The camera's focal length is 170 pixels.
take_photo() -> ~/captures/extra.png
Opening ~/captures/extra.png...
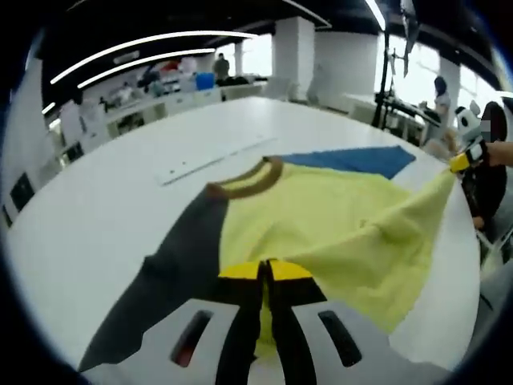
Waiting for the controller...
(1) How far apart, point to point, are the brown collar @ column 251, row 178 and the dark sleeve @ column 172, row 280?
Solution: About 182 mm
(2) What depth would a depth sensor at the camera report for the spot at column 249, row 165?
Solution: About 304 mm
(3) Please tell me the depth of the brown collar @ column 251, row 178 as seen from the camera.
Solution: About 261 mm
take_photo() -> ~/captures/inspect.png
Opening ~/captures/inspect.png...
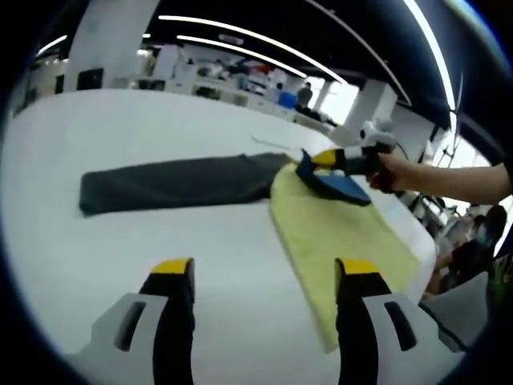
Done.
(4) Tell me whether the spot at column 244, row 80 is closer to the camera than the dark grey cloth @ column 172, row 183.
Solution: No
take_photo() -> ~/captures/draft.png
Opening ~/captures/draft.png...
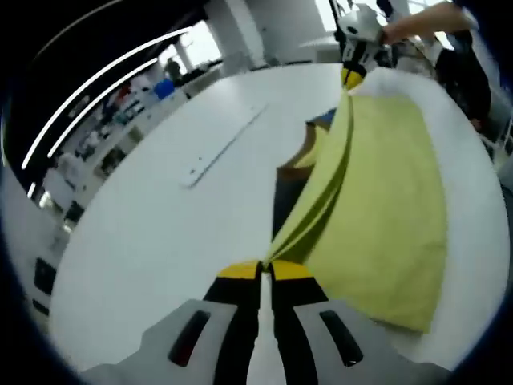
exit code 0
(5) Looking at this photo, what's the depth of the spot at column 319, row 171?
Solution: About 174 mm
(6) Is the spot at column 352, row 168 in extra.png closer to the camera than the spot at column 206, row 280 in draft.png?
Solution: No
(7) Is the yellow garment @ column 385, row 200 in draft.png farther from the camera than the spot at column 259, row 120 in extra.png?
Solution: No
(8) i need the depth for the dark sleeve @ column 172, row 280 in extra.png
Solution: About 132 mm
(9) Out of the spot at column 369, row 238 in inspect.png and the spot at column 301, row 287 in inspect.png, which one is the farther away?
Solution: The spot at column 369, row 238 in inspect.png
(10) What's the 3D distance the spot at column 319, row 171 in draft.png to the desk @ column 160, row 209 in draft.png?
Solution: About 263 mm
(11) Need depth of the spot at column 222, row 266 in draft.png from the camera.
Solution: About 167 mm
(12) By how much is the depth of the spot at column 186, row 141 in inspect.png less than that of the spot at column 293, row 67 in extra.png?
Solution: 2959 mm
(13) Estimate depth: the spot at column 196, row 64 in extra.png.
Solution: About 4478 mm
